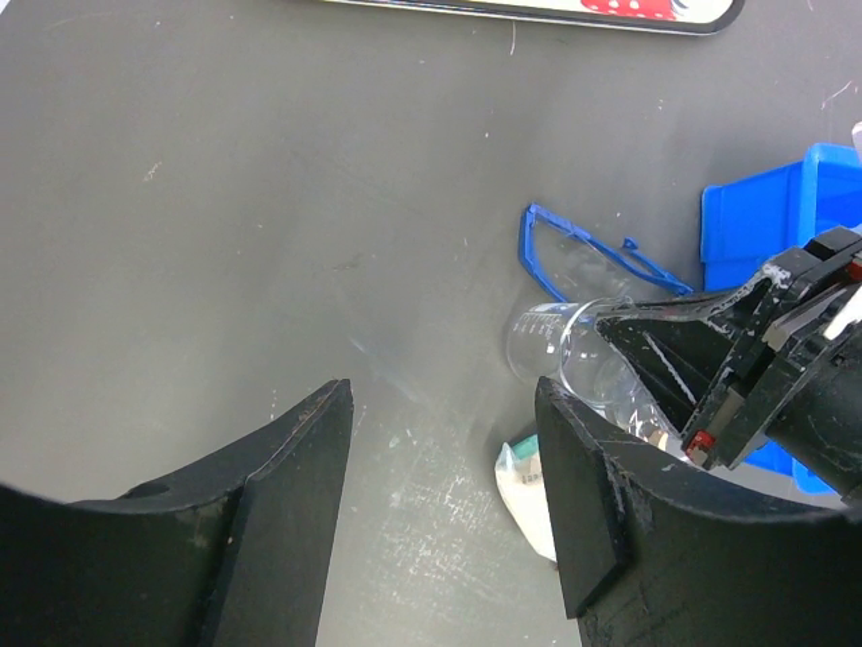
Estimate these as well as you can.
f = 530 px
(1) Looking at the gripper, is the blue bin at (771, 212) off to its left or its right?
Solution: right
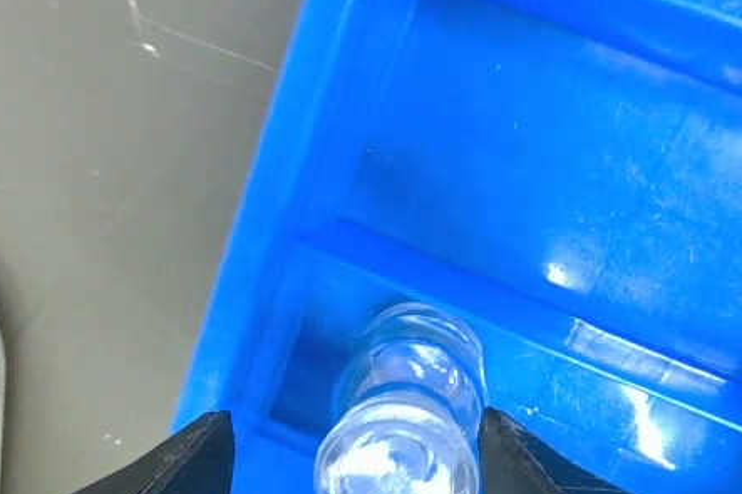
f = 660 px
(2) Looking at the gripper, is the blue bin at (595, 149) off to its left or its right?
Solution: right
